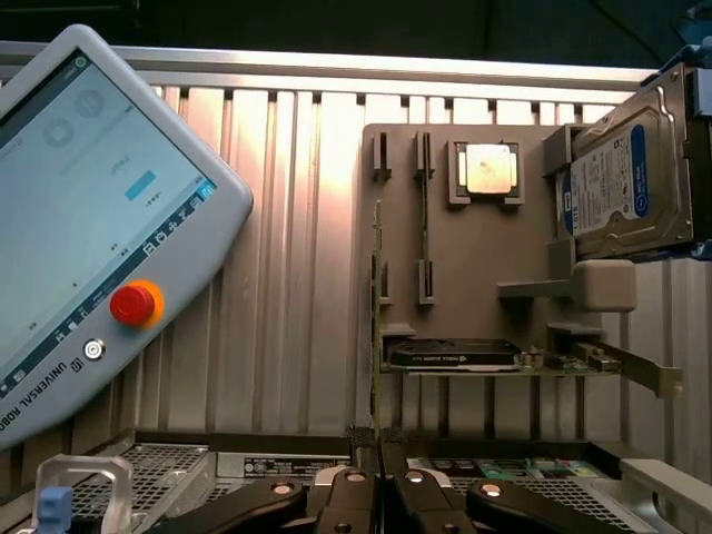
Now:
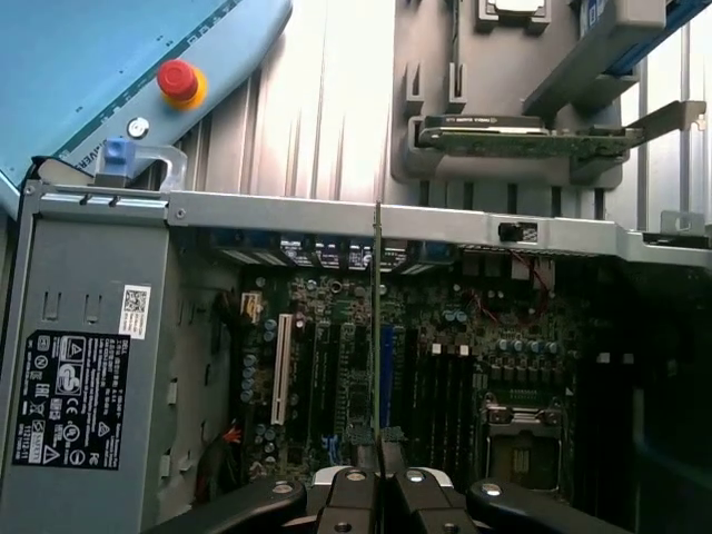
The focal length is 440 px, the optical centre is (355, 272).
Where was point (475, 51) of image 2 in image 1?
[447, 233]
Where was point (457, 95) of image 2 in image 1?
[428, 294]
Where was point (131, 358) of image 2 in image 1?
out of view
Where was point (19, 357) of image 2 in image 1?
out of view
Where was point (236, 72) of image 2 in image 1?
[194, 285]
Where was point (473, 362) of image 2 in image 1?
out of view
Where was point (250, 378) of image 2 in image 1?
out of view
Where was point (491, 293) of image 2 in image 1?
hidden
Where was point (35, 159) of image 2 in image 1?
out of view
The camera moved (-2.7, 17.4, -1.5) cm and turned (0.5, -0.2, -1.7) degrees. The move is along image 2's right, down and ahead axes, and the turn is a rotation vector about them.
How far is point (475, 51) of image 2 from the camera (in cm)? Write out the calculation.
Same point in image 1: (447, 233)
Lens distortion: small
Without the rotation = (447, 233) rotated by (-0.5, 0.2, 1.7) degrees = (450, 240)
Disparity in y = 240 - 51 = 189 px
Pixels from centre = 240 - 272 = -32 px
Depth = (focal length × move down - pixels from centre × move ahead) / disparity = (440 × 17.4 - (-32) × (-1.5)) / 189 = (7656 - 48) / 189 = 7608 / 189 = 40.3 cm
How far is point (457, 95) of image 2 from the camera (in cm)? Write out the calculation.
Same point in image 1: (428, 294)
Lens distortion: small
Without the rotation = (428, 294) rotated by (-0.5, 0.2, 1.7) degrees = (429, 300)
Disparity in y = 300 - 95 = 205 px
Pixels from centre = 300 - 272 = 28 px
Depth = (focal length × move down - pixels from centre × move ahead) / disparity = (440 × 17.4 - 28 × (-1.5)) / 205 = (7656 - (-42)) / 205 = 7698 / 205 = 37.6 cm
